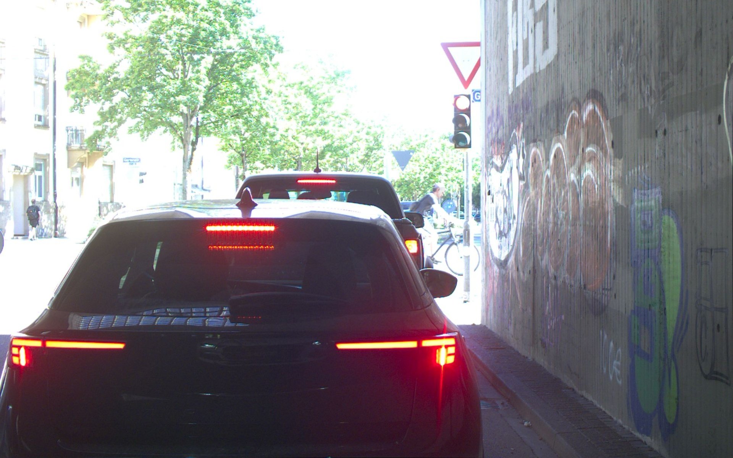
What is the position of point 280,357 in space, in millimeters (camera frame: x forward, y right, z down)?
(4295, -273, 434)

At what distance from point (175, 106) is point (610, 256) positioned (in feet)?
151

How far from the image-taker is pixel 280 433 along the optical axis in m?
4.32

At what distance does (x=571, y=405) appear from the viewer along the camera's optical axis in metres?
9.57

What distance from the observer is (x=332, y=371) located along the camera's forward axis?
4303 mm

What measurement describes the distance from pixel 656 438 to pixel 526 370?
3.85 m

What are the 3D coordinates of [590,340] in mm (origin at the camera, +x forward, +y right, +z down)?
(9748, 1687, 857)

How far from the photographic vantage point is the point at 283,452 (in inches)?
168

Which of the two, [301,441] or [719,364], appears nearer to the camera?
[301,441]

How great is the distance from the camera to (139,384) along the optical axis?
171 inches

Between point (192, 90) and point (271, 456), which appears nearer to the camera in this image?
point (271, 456)

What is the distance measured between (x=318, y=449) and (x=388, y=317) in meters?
0.51

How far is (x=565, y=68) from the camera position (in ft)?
35.5

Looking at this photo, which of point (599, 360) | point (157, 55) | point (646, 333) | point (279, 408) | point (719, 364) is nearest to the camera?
point (279, 408)

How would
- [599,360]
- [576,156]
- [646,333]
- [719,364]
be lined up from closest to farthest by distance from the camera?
[719,364]
[646,333]
[599,360]
[576,156]

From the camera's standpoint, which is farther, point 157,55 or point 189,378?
point 157,55

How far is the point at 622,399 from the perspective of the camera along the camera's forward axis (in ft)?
28.3

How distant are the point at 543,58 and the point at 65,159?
50999 mm

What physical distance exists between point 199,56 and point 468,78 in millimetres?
39057

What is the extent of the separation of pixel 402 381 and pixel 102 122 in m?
61.8

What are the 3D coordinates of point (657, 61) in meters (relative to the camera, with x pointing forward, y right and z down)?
(7.55, 1.69, -0.93)

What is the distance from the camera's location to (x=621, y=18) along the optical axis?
864 centimetres

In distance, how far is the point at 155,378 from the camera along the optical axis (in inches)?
174
